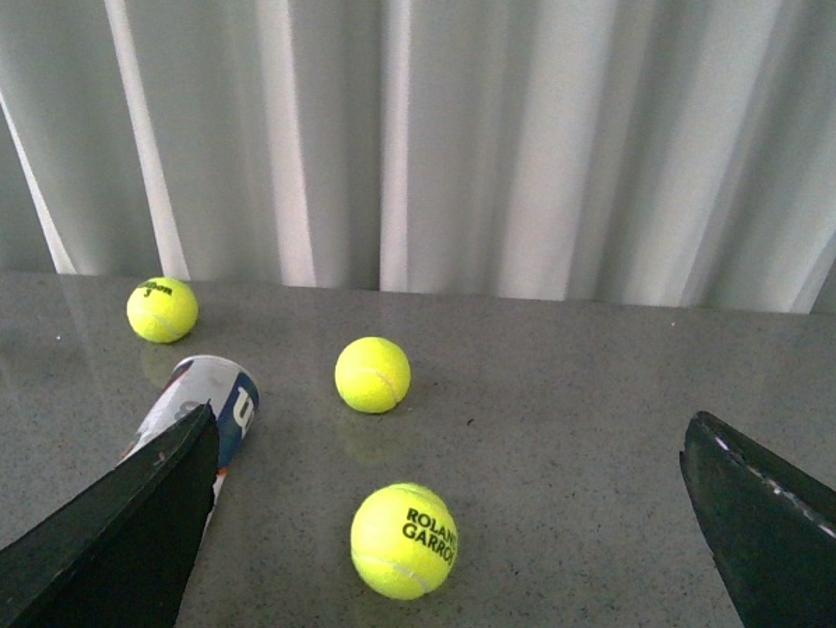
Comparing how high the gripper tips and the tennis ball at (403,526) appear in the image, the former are higher.
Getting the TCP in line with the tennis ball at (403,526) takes 0.004 metres to the left and 0.211 metres down.
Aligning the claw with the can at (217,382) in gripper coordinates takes 0.148 metres to the left and 0.204 metres down.
